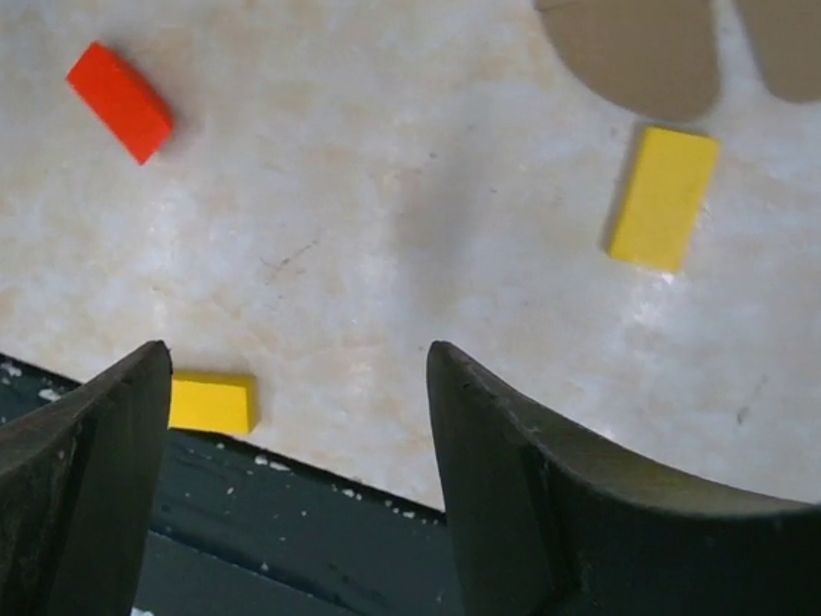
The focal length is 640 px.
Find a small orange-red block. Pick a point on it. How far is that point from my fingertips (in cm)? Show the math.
Where the fingertips would meet: at (298, 353), depth ~ 14.9 cm
Small orange-red block: at (104, 79), depth ~ 28.5 cm
Forward = object depth - fingertip depth = 28.5 - 14.9 = 13.6 cm
Right of the fingertips ~ -9.1 cm
Down from the fingertips ~ -10.3 cm
Total distance = sqrt(forward**2 + right**2 + down**2) = sqrt(13.6**2 + (-9.1)**2 + (-10.3)**2) = 19.3 cm
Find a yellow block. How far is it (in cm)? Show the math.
Pixel: (673, 165)
Edge pixels: (642, 264), (684, 133)
Apparent size = sqrt((684 - 642)**2 + (264 - 133)**2) = 138 px
Physical size ~ 4.9 cm
Distance = focal length * physical size / apparent size = 640 * 4.9 / 138 = 22.7 cm
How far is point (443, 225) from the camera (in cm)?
27.0
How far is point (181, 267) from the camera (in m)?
0.311
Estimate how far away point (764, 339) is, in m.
0.242
